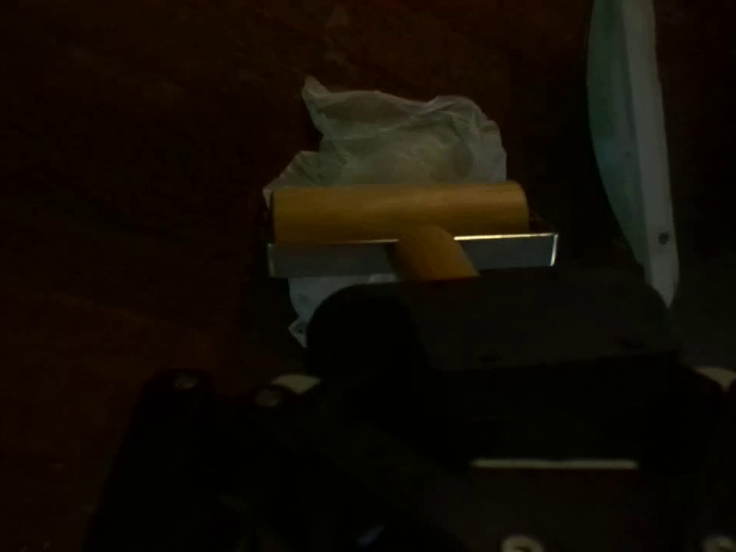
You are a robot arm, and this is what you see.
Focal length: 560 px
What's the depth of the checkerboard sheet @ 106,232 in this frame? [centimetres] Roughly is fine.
not in frame
Estimate the camera's range to the point at 73,312. [centimetres] Roughly is fine.
27
